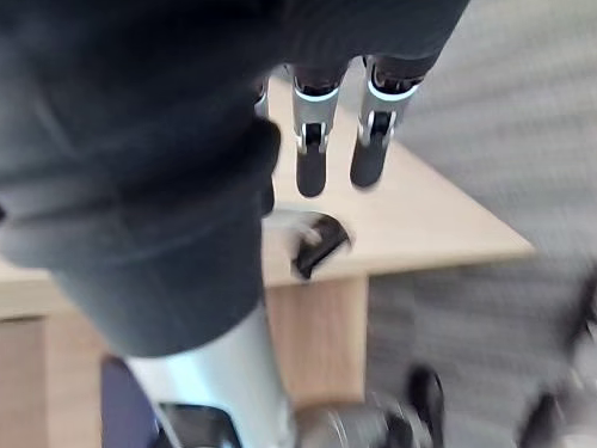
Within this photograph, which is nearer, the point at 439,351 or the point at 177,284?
the point at 177,284

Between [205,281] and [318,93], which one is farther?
[318,93]

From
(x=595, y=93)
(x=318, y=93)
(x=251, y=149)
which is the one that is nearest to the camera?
(x=251, y=149)

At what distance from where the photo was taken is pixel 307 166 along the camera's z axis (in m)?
0.181

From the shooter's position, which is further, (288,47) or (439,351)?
(439,351)

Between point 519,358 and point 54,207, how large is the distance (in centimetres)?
81.1

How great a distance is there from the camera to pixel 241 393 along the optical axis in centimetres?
13.9

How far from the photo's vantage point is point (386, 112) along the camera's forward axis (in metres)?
0.142

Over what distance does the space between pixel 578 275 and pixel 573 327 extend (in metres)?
0.089

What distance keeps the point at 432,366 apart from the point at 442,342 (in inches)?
2.30

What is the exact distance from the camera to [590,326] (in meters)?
0.617

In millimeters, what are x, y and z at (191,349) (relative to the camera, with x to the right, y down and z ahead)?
(-34, 40, 110)

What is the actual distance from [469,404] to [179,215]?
0.846 m

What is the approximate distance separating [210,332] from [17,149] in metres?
0.078

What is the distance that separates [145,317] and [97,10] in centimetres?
7.6

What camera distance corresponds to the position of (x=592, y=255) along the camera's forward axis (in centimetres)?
63.6

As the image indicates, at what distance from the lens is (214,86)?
4.8 centimetres

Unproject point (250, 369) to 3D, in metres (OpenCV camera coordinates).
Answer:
(-0.019, 0.056, 0.133)

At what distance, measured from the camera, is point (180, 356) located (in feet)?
0.365

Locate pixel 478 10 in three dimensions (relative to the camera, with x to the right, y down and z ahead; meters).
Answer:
(0.359, -0.427, 0.808)

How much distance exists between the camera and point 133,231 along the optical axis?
5.4cm

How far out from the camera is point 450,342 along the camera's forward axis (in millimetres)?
766

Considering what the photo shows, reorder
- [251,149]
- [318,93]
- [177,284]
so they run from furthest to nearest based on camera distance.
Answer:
1. [318,93]
2. [177,284]
3. [251,149]
